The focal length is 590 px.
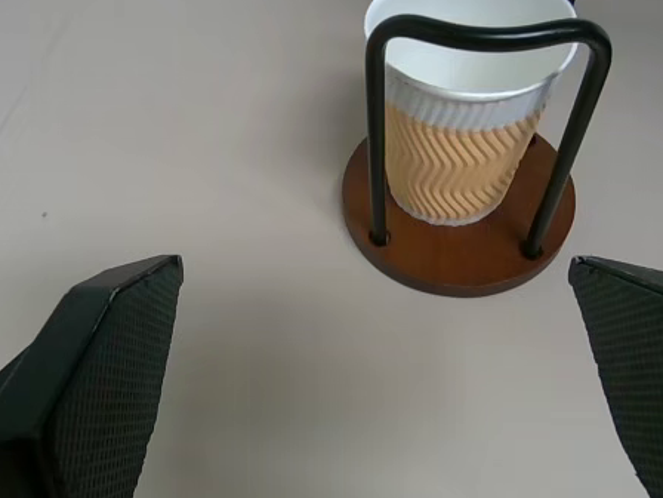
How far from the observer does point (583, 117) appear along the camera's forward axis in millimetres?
190

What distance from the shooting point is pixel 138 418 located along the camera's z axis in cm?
8.1

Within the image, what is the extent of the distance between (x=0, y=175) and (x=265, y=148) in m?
0.139

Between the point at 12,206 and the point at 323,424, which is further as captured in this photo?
the point at 12,206

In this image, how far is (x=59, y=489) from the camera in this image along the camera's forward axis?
61 mm

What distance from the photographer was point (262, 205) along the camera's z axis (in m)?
0.275

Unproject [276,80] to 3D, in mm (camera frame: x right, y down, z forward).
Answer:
(-31, -93, 318)

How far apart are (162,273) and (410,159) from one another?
0.145 metres

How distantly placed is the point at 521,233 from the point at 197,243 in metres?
0.143

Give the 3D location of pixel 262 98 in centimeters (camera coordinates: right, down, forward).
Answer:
(-3.7, -8.1, 31.2)

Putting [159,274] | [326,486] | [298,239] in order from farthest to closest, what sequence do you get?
1. [298,239]
2. [326,486]
3. [159,274]

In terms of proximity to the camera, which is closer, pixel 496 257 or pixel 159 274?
pixel 159 274

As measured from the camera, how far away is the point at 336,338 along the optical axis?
23.9cm

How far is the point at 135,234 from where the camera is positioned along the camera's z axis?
269 mm

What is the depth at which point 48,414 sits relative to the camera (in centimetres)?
5.9

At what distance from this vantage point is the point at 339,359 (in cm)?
23.4

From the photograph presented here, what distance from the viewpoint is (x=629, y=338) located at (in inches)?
3.44

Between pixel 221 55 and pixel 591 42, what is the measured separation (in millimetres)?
227

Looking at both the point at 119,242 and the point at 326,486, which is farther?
the point at 119,242

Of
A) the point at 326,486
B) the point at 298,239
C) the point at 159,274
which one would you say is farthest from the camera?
the point at 298,239

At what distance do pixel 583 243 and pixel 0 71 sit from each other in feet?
1.101

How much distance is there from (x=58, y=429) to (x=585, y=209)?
25.5cm

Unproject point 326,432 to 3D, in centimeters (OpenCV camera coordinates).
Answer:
(-0.2, 6.7, 21.7)
